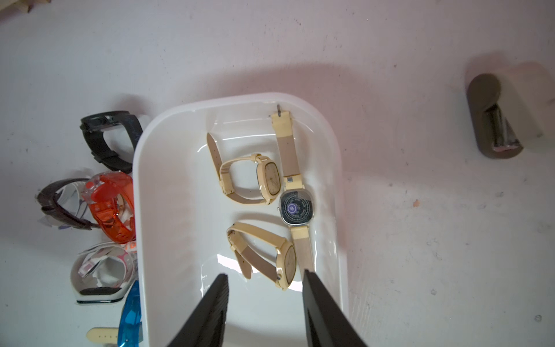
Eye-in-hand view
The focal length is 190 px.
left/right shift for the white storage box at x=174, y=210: 0.099 metres to the left
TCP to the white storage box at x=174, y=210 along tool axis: 0.100 metres
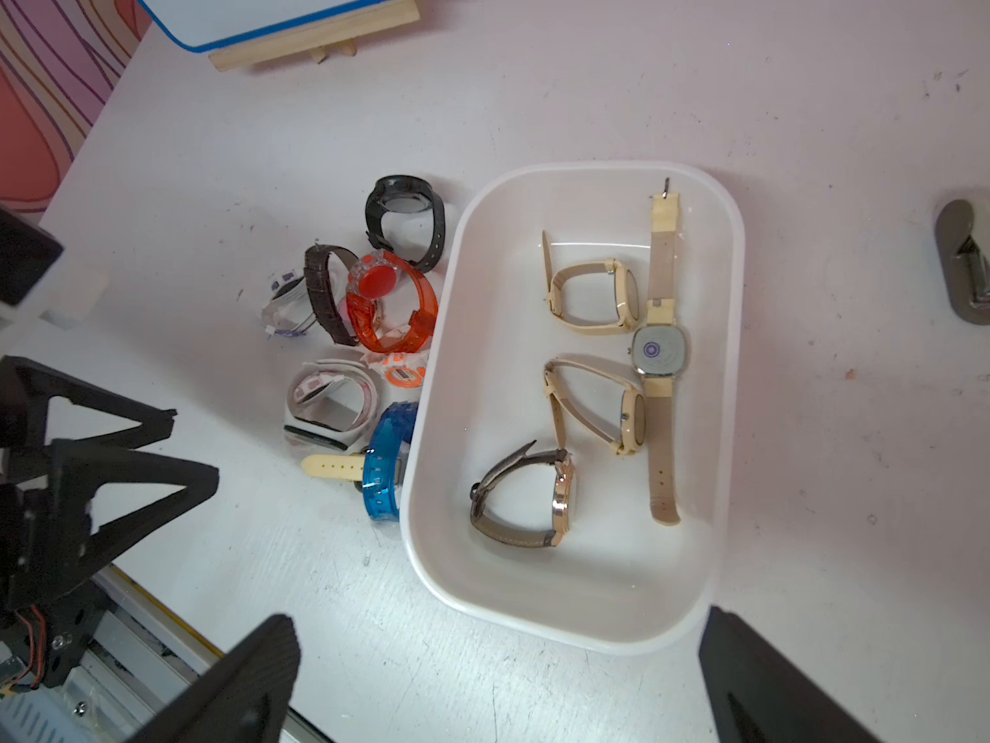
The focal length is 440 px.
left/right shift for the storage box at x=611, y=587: 0.061 metres to the right
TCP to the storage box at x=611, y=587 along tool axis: 0.121 metres
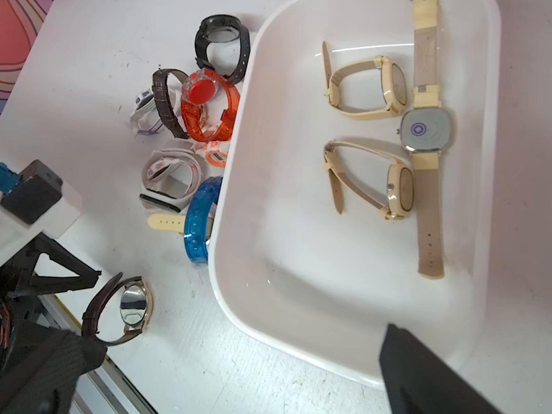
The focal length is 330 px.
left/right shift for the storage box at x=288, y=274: 0.043 metres to the right
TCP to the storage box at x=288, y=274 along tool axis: 0.143 metres
